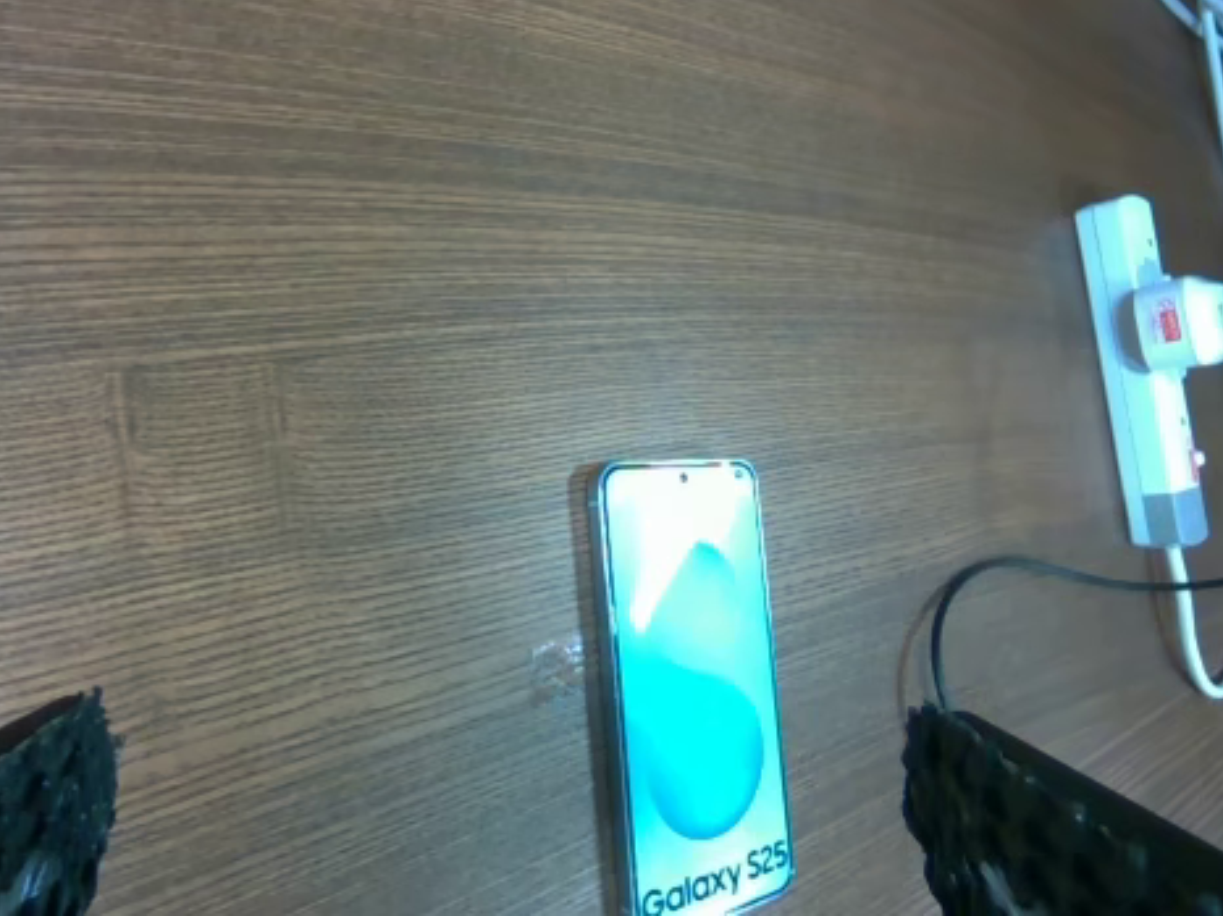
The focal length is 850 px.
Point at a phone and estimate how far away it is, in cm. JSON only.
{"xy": [678, 520], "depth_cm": 27.6}
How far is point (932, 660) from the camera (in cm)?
35.7
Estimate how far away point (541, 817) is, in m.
0.243
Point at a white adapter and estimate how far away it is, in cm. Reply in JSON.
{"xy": [1169, 326], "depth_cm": 45.1}
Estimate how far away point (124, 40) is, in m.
0.207
